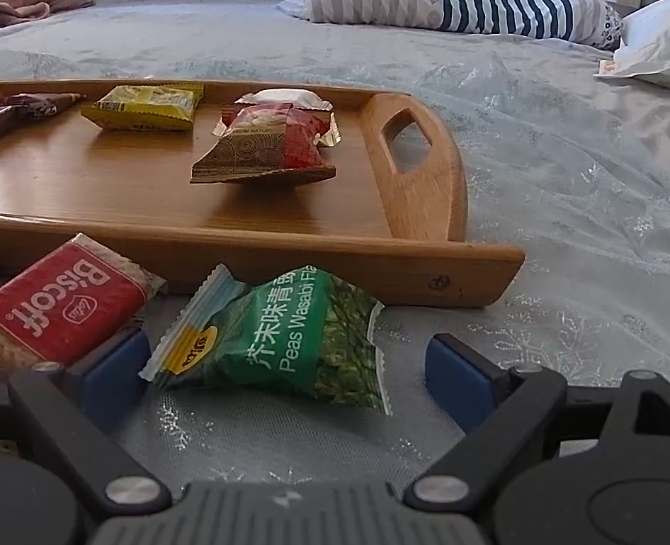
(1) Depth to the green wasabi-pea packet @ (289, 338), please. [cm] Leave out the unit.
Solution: 13.9
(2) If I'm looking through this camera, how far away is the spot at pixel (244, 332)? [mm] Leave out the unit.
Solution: 141
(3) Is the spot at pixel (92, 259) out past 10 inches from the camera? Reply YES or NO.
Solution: NO.
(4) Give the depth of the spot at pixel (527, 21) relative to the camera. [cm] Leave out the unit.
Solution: 117.7
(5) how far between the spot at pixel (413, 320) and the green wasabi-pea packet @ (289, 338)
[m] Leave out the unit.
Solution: 0.064
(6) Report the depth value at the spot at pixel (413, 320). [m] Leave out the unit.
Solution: 0.189
